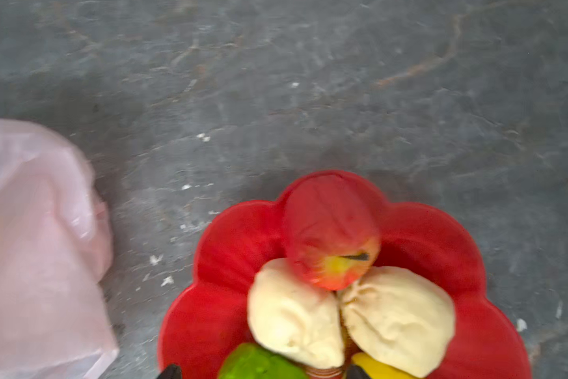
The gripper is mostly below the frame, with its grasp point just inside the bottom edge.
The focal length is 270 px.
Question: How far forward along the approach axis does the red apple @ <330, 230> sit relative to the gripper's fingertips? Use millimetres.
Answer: 85

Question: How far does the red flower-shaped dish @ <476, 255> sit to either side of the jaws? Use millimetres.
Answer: right by 153

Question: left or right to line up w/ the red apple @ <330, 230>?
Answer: right

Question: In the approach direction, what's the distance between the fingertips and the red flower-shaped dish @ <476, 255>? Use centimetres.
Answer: 9.6

